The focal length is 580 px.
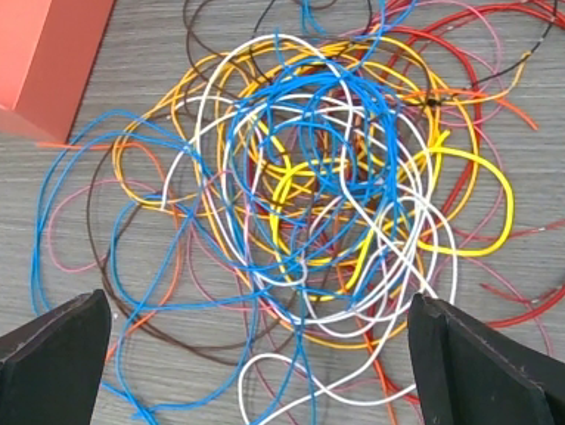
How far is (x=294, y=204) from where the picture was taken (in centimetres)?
35.1

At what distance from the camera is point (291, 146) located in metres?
0.365

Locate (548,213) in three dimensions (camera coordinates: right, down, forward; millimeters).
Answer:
(145, 1, 317)

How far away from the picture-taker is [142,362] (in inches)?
14.16

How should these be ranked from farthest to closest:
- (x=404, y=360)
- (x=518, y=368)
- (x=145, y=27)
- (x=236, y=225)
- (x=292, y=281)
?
(x=145, y=27)
(x=236, y=225)
(x=292, y=281)
(x=404, y=360)
(x=518, y=368)

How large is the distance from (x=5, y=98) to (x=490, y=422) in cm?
44.9

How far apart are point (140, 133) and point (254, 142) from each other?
92 millimetres

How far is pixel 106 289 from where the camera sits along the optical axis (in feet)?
1.235

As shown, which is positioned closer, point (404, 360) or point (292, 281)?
point (404, 360)

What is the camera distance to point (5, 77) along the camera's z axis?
455 mm

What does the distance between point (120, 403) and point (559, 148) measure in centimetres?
30.2

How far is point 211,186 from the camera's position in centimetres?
37.5

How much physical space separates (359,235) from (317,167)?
0.155 ft

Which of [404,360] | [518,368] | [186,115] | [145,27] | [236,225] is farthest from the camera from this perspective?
[145,27]

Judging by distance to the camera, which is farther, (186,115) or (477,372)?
(186,115)

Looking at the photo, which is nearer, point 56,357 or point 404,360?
point 56,357

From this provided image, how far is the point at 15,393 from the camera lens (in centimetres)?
9.3

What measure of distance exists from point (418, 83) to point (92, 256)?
0.791 ft

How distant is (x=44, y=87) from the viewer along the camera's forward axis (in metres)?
0.388

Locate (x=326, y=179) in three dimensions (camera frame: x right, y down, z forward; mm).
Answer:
(24, -18, 321)

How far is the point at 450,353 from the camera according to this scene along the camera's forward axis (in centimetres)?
12.3

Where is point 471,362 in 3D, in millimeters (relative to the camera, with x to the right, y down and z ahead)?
(36, 29, 110)

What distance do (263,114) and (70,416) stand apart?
0.247m
